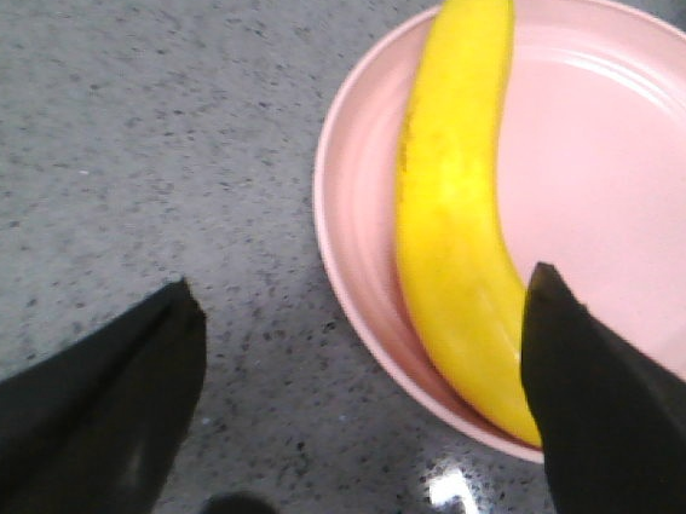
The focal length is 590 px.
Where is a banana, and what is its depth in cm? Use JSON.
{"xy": [456, 211], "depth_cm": 20.6}
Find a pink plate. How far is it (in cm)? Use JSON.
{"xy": [621, 162], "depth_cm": 26.3}
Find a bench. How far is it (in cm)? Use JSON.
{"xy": [149, 114], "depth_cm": 26.0}
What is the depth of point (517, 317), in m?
0.19
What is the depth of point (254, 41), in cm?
28.1
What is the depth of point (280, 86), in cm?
27.2
